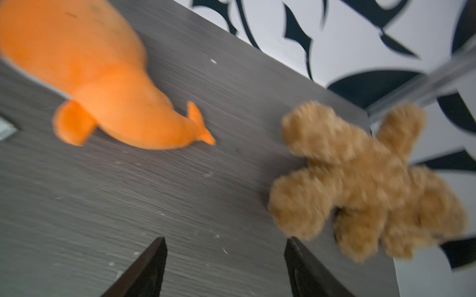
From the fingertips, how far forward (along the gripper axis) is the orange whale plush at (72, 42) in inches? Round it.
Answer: Roughly 4 in.
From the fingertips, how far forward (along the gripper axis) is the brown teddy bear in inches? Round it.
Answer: Roughly 4 in.
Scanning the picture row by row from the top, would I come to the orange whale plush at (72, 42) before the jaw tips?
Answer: Yes.
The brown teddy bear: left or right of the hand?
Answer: Right.
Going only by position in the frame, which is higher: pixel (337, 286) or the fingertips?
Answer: The fingertips.
